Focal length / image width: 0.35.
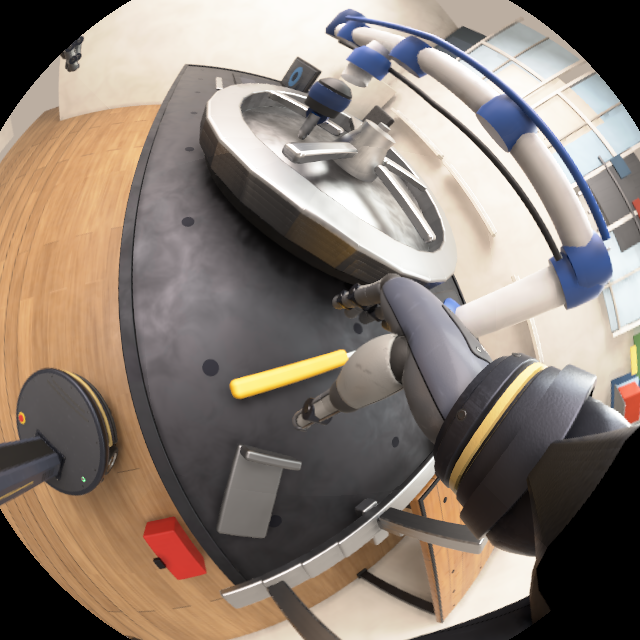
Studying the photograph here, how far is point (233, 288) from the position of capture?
36.0 centimetres

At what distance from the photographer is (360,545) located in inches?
9.48

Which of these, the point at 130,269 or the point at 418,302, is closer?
the point at 418,302

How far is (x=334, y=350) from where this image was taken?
0.43 metres

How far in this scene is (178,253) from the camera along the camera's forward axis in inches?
12.66

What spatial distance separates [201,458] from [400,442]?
415mm

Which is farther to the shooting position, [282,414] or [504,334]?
[504,334]

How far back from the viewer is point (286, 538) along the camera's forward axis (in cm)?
24.9

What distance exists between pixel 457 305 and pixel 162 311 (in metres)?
0.79

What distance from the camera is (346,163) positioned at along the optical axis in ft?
1.83

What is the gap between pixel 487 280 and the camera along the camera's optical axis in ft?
6.10

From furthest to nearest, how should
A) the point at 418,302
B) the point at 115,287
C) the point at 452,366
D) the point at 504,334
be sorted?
the point at 504,334 > the point at 115,287 > the point at 418,302 > the point at 452,366

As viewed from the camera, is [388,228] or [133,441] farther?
[133,441]

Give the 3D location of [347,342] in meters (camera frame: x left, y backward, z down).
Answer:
(-0.056, -0.452, 0.046)

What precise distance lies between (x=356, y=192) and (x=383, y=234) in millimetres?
263

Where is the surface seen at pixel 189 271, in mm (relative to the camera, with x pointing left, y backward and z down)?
(218, -325, -81)

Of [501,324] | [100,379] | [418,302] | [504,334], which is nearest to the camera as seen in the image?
[418,302]

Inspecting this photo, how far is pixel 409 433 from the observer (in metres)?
0.47

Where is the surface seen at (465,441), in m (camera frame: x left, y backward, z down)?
(-0.043, -0.050, 0.036)

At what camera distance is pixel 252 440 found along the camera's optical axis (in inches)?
11.63

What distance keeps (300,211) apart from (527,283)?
0.60 metres

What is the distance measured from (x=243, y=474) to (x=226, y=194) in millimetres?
505

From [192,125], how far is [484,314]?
104.5cm
